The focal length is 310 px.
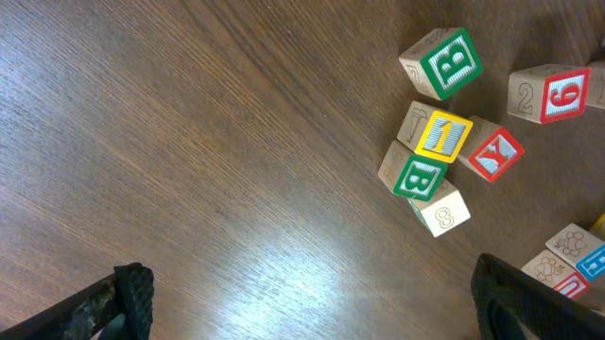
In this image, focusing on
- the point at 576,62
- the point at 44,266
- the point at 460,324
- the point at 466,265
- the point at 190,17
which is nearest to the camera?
the point at 190,17

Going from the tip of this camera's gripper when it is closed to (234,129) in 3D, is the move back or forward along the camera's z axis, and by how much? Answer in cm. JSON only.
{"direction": "forward", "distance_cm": 11.4}

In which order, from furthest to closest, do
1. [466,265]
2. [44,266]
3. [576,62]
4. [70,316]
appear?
[466,265], [44,266], [576,62], [70,316]

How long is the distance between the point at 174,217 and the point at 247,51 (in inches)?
5.24

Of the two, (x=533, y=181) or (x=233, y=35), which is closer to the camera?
(x=233, y=35)

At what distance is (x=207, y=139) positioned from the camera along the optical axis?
0.210 meters

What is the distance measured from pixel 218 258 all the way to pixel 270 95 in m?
0.139

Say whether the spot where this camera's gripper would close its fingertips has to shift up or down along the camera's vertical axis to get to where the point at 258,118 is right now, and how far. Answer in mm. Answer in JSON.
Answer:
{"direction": "up", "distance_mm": 69}

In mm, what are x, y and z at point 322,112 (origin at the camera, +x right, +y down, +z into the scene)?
(14, -40, 211)

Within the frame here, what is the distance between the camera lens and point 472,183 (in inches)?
9.75

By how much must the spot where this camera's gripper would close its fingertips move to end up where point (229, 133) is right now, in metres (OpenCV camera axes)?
(-0.049, -0.059, 0.115)

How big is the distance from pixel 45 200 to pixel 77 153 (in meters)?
0.047

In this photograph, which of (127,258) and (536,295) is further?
(127,258)

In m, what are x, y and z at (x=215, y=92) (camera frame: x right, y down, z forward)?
(-0.057, -0.051, 0.198)

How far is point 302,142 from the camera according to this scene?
21.8 centimetres

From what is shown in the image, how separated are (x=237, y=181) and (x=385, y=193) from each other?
114 millimetres

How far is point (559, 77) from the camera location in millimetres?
187

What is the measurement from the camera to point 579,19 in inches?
8.01

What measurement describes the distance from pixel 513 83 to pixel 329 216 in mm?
162

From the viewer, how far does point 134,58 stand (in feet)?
0.606

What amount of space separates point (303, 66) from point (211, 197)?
0.115 m

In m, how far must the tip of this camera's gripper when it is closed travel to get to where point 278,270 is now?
0.177

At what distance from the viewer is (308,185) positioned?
9.15 inches

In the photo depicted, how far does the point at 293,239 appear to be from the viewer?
0.251 metres

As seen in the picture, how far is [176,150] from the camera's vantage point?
0.692ft

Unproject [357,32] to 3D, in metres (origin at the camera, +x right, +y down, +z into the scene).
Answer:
(0.034, -0.087, 0.192)

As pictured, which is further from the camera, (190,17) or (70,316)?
(190,17)
